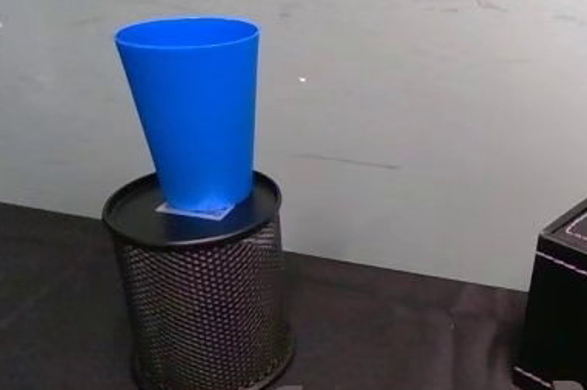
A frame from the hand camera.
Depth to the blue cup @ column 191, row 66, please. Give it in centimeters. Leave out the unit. 24.5
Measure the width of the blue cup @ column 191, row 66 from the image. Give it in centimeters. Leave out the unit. 5.0
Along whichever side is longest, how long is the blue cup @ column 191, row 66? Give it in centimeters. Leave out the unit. 9.4
